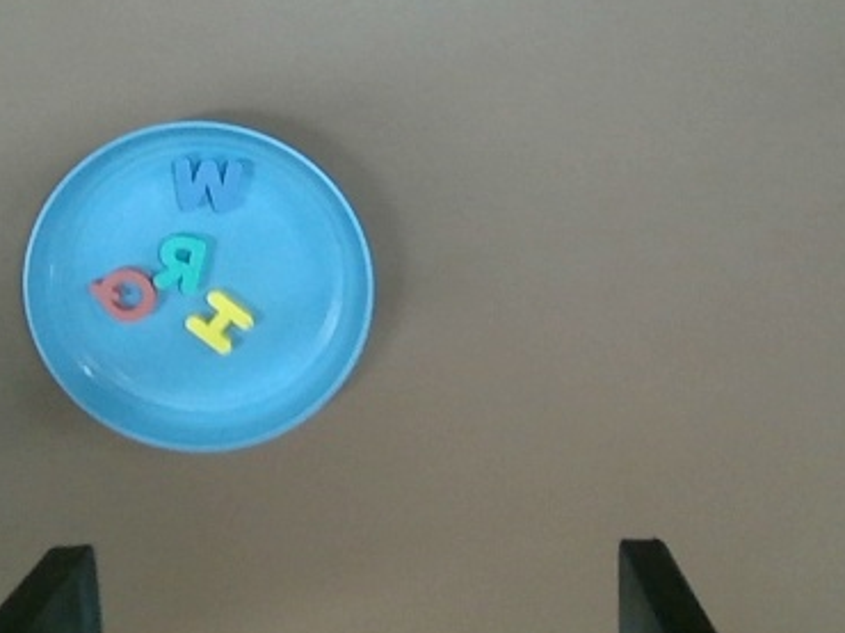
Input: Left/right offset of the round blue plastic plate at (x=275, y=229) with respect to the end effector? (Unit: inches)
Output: 2.8 inches left
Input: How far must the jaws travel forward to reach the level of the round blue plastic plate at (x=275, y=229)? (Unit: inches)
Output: 14.4 inches
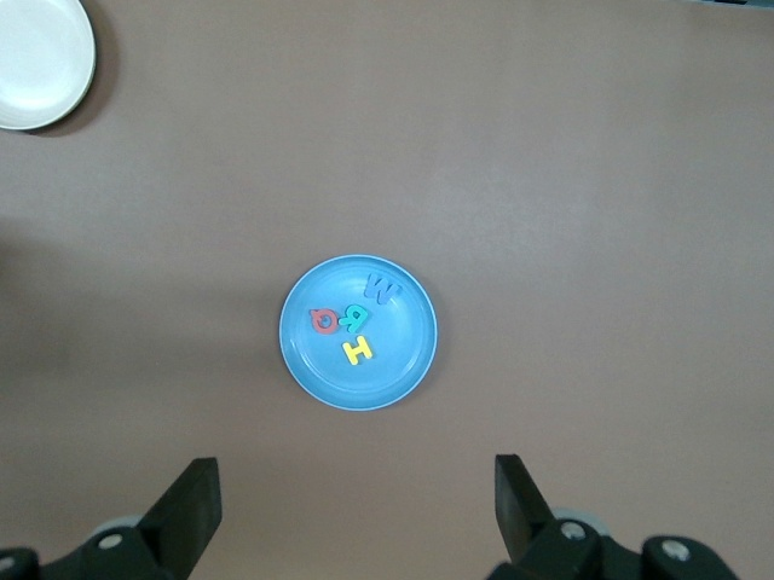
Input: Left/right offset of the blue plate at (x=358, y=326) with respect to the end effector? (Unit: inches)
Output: 1.0 inches left
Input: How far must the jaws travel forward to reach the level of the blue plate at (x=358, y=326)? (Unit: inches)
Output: 17.2 inches
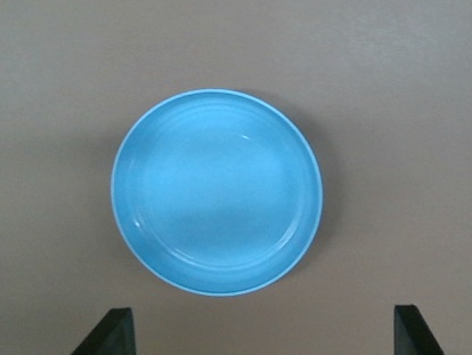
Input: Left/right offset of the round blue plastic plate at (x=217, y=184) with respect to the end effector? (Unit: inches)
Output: 2.4 inches left
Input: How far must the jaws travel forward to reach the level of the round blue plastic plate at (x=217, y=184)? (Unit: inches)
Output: 10.4 inches
